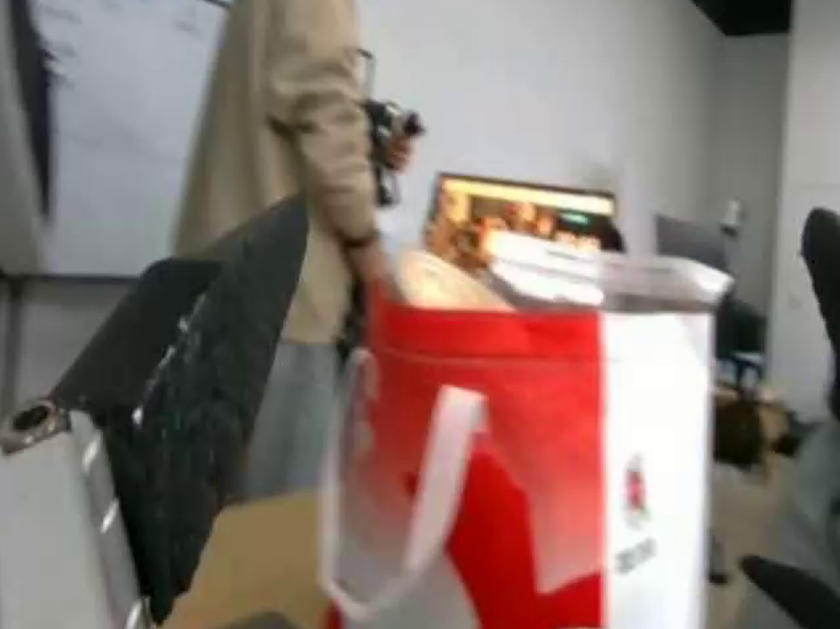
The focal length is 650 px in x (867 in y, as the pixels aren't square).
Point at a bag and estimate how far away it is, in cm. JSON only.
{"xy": [516, 484], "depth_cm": 44.9}
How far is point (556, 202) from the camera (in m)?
1.711
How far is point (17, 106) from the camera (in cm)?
142.9
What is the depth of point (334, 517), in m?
0.483
